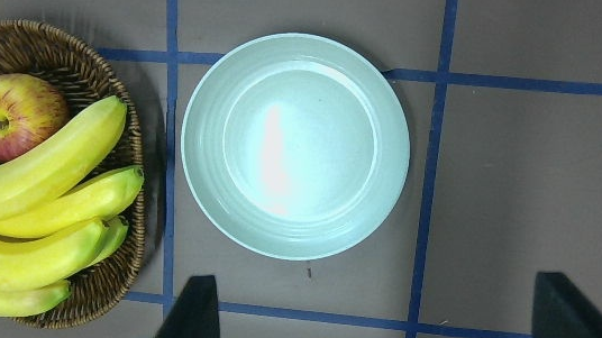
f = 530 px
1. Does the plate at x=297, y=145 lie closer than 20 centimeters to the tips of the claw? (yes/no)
No.
